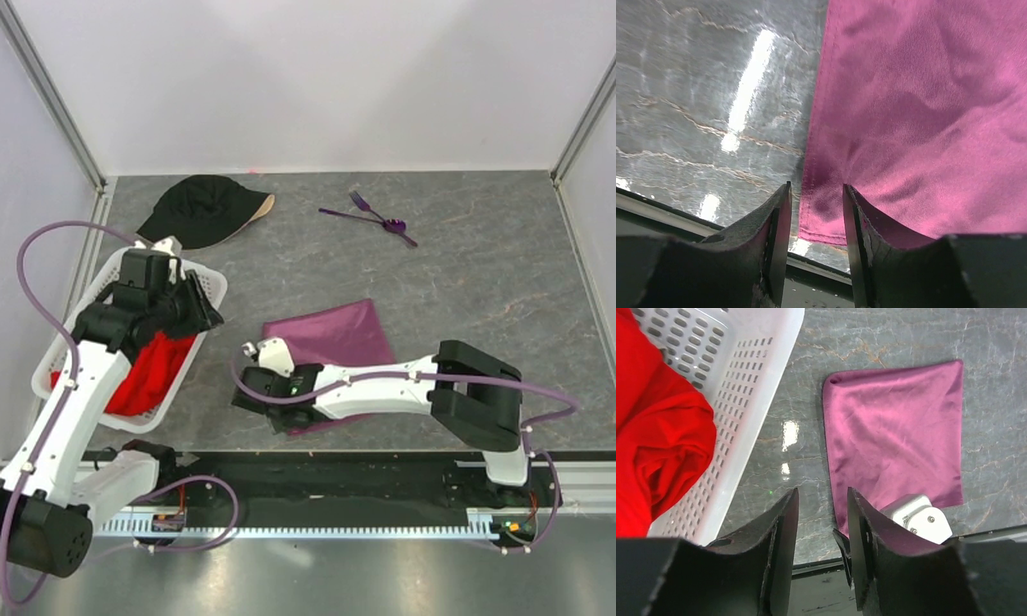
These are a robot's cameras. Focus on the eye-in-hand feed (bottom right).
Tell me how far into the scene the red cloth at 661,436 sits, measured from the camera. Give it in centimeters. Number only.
18.3
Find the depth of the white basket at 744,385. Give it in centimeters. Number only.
21.1
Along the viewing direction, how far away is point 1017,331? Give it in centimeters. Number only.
43.7
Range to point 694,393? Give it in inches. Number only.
8.1
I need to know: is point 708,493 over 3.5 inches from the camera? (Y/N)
Y
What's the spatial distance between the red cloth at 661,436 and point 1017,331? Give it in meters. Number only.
0.564
